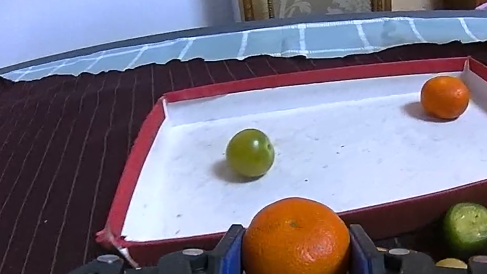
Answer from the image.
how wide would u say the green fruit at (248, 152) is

3.4 centimetres

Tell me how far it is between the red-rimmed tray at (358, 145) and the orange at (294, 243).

18.9 centimetres

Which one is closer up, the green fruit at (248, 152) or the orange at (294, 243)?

the orange

